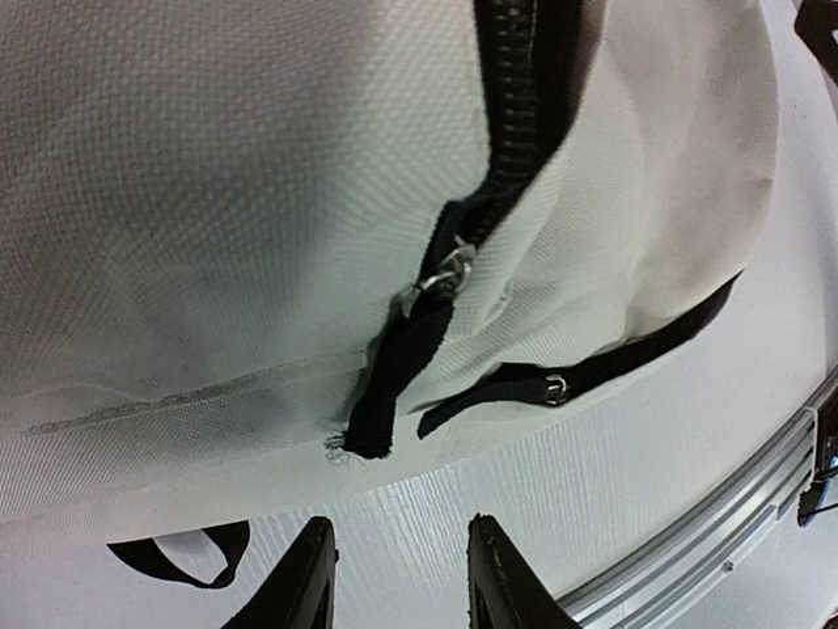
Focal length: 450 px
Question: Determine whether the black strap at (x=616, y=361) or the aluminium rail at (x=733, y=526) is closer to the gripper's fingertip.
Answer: The black strap is nearer.

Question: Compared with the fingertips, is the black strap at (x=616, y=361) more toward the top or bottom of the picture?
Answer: The black strap at (x=616, y=361) is nearer the top of the picture than the fingertips.

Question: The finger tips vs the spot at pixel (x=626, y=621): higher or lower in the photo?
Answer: In the photo, the finger tips appear higher than the spot at pixel (x=626, y=621).

